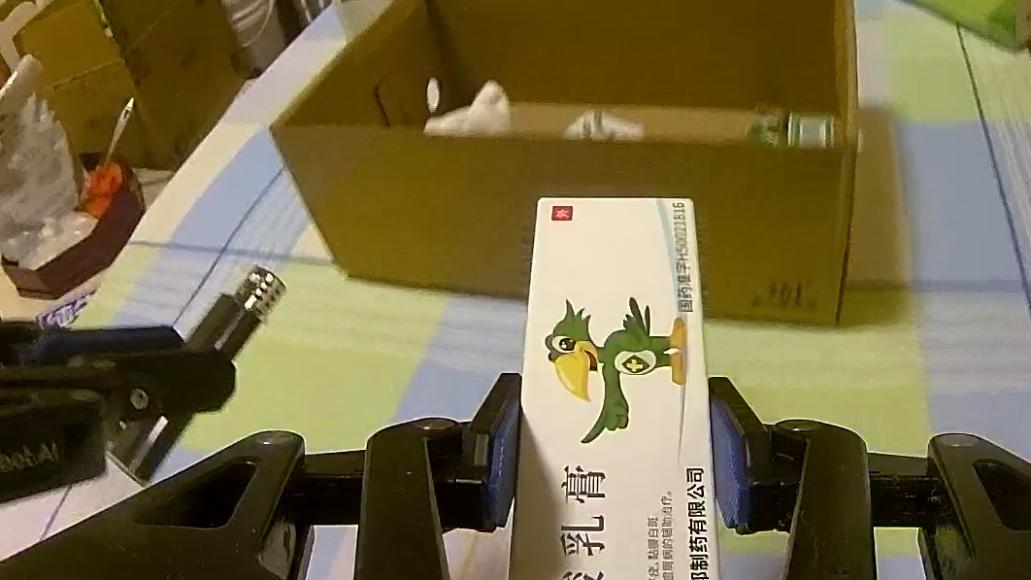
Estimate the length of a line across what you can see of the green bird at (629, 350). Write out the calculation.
Actual size ≈ 2.6 cm
Edge pixels: (560, 379), (684, 328)
Apparent size = √((684 − 560)² + (379 − 328)²) = 134 px
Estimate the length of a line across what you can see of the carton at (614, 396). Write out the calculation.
Actual size ≈ 3.4 cm
Edge pixels: (520, 395), (707, 397)
Apparent size = √((707 − 520)² + (397 − 395)²) = 187 px
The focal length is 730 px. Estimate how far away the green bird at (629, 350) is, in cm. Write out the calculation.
Distance = focal length × actual size / apparent size = 730 × 2.6 / 134 = 14.2 cm
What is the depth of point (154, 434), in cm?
16.9
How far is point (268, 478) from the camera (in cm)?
7.8
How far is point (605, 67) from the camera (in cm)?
56.9
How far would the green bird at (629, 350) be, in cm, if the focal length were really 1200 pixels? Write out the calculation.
Distance = focal length × actual size / apparent size = 1200 × 2.6 / 134 = 23.3 cm
